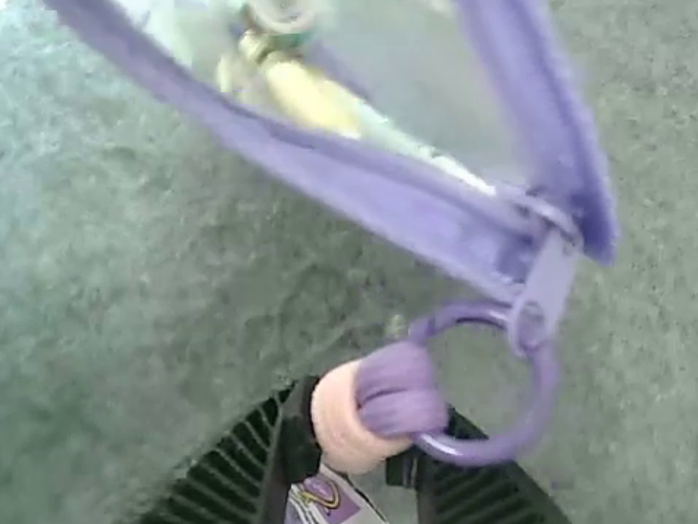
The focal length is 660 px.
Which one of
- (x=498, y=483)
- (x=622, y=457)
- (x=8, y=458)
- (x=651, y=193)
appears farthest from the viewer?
(x=651, y=193)

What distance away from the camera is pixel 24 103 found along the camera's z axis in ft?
0.922

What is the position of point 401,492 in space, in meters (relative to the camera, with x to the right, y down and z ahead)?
(0.020, 0.089, 0.250)

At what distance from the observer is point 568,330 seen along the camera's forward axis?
0.278m

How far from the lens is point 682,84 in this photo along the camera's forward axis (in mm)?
326

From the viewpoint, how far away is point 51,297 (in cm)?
25.9

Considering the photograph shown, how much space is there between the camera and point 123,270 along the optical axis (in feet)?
0.869

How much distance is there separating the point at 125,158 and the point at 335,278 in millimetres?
98

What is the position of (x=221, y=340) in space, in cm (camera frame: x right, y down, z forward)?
(-4.9, 3.1, 26.0)

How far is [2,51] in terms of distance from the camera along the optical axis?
0.287 m

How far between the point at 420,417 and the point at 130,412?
0.559ft

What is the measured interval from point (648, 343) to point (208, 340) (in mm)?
188

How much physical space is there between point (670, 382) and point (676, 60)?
0.166 m

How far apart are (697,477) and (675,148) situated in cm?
15.5

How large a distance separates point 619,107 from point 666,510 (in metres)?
0.186

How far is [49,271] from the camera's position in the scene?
26.2cm

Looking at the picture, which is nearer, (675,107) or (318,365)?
(318,365)

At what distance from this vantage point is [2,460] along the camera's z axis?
0.786 feet

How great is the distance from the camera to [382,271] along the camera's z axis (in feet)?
0.906

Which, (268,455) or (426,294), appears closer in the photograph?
(268,455)

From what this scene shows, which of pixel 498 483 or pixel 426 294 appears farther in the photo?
pixel 426 294

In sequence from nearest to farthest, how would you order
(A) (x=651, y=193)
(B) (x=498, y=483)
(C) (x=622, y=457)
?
1. (B) (x=498, y=483)
2. (C) (x=622, y=457)
3. (A) (x=651, y=193)

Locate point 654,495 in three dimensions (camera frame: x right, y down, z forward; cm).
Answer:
(12.6, 9.6, 26.0)
